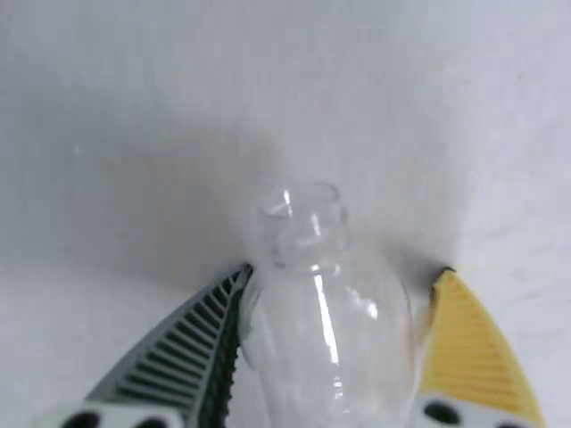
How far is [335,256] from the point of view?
0.111 m

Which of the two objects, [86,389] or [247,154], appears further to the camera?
[86,389]

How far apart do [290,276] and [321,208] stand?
2.2 centimetres

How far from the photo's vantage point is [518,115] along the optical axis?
102 mm

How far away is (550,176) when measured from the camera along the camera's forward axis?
10.9cm

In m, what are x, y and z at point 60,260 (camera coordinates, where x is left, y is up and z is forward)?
(0.063, -0.013, 0.113)

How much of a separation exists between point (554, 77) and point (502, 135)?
0.018 metres

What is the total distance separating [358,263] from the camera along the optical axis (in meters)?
0.113

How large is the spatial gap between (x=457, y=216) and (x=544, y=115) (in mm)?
33

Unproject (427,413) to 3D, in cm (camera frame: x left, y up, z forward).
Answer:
(-2.6, -3.6, 7.4)

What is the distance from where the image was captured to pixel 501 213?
11.2 centimetres

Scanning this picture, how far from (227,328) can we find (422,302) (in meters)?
0.058

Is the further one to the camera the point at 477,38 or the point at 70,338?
the point at 70,338

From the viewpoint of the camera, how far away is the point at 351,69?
0.314 ft

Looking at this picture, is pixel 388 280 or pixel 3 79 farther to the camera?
pixel 388 280

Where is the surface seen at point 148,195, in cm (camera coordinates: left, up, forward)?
(3.6, 0.5, 10.6)

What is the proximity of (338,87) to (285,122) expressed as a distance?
0.050 feet

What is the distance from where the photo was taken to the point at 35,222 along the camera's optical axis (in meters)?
0.108

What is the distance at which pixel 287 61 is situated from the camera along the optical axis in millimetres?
95

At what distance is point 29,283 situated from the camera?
115 millimetres

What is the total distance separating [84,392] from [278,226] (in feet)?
0.288
